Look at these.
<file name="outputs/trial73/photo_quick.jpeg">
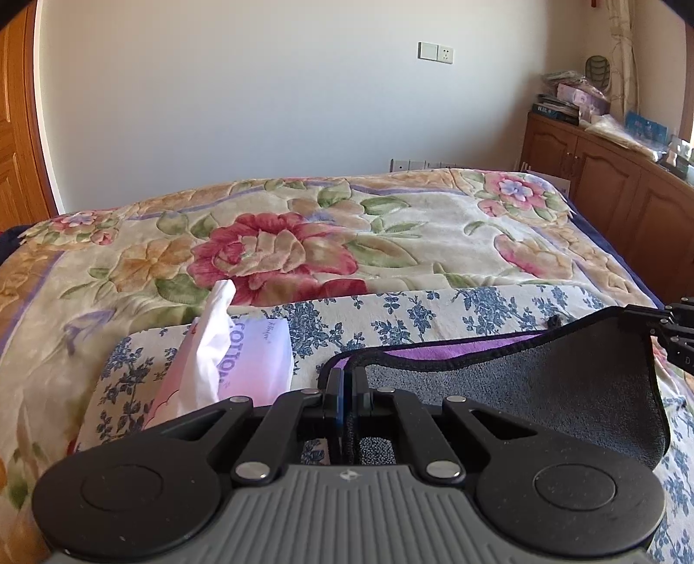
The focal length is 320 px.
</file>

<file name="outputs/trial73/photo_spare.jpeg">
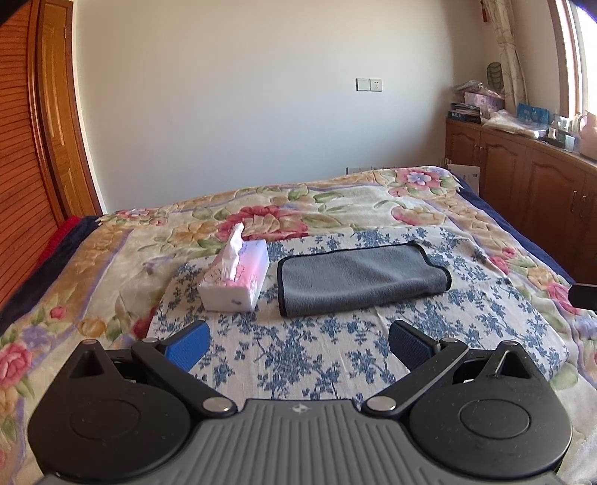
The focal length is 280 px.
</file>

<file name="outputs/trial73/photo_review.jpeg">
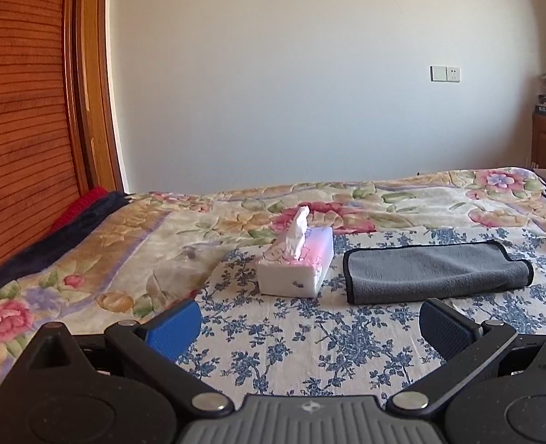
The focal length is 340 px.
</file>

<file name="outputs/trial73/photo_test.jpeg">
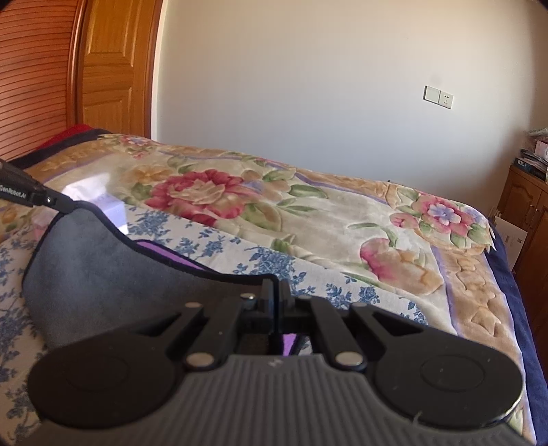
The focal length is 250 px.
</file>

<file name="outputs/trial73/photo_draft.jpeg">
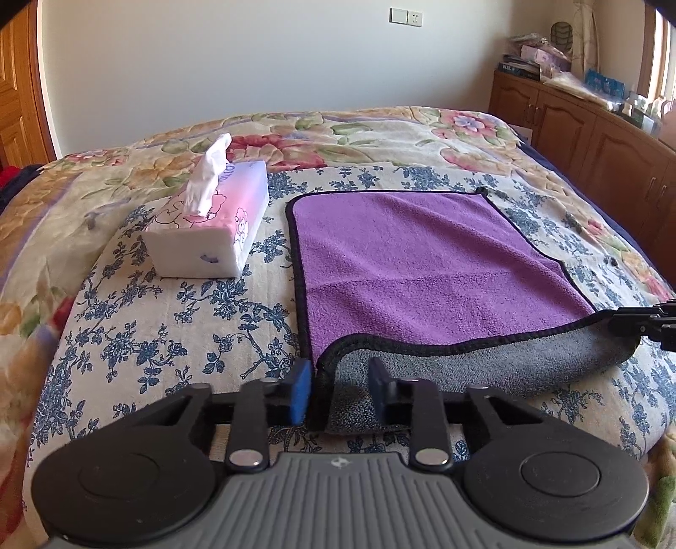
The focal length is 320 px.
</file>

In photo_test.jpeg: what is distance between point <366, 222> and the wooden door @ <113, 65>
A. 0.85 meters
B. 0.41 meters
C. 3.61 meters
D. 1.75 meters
D.
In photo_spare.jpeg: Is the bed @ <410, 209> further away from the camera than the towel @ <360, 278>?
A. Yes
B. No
A.
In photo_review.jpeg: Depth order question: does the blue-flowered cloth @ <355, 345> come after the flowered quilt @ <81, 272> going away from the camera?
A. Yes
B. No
B.
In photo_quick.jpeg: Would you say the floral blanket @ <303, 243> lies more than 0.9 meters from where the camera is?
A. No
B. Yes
A.
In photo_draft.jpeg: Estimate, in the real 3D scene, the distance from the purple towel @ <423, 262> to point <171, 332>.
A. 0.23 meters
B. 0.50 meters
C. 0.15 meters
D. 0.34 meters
A.
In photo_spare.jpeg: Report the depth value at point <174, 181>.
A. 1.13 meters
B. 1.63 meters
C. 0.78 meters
B.
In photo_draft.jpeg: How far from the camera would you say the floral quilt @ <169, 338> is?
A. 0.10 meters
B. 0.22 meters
B.
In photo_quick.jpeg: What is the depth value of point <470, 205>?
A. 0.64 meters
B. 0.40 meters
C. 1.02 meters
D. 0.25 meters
A.
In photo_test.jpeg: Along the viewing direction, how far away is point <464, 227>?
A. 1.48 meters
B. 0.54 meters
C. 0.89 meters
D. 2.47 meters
B.
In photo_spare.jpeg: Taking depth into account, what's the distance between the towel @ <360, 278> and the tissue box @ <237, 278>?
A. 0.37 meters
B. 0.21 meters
B.
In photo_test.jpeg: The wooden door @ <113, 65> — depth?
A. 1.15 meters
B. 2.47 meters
A.
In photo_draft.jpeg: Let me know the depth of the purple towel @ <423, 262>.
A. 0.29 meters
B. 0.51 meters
A.
